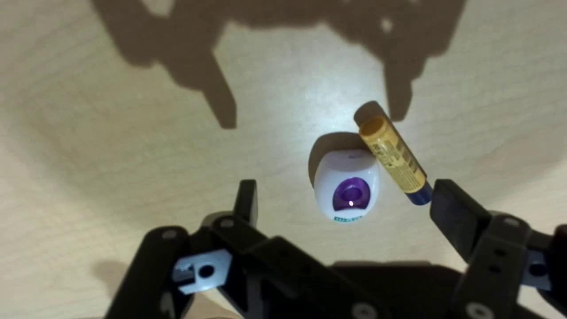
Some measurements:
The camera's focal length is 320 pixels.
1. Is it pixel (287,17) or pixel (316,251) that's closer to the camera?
pixel (287,17)
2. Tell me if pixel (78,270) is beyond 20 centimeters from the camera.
yes
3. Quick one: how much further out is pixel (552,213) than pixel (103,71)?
7.6 centimeters
